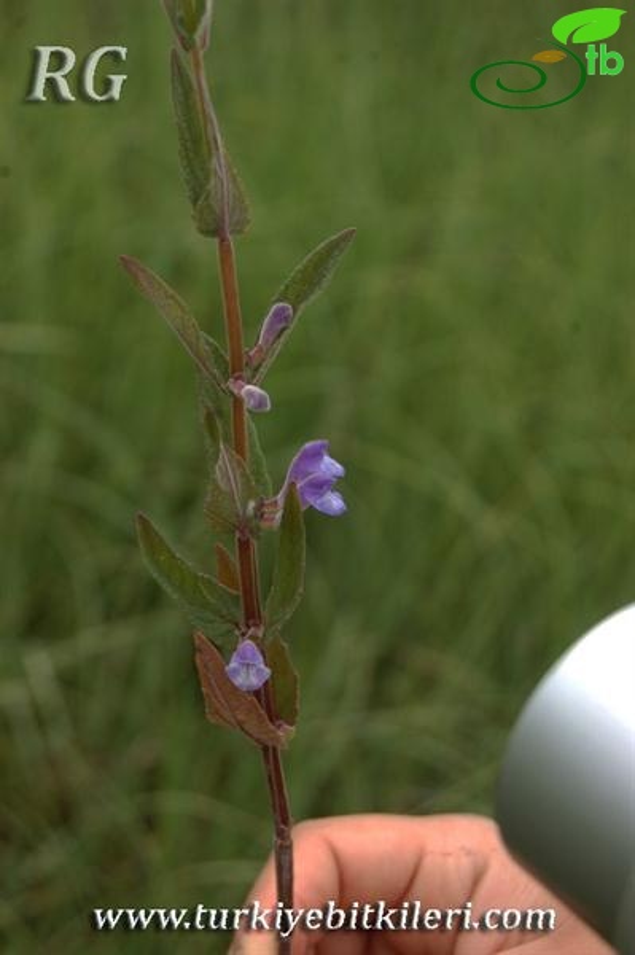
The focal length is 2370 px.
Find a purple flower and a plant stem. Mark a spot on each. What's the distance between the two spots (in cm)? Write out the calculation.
Purple flower: pixel (315, 479), depth ≈ 39.1 cm
Plant stem: pixel (242, 451), depth ≈ 35.8 cm
Offset in the image plane ≈ 1.2 cm
Depth offset = 39.1 − 35.8 = 3.3 cm
Straight-line distance = √(offset in the image plane² + depth offset²) = √(1.2² + 3.3²) = 3.5 cm
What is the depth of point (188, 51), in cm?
33.9
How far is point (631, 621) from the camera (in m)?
0.351
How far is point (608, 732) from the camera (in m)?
0.341
